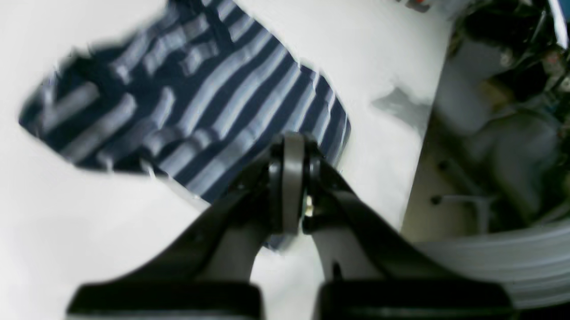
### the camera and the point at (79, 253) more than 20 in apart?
No.

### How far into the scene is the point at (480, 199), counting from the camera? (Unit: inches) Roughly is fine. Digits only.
61

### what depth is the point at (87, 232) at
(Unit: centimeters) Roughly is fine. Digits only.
20

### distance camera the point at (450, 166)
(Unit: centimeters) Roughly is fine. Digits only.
168

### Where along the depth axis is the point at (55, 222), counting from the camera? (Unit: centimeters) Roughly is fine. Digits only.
20

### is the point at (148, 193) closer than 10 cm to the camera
No.

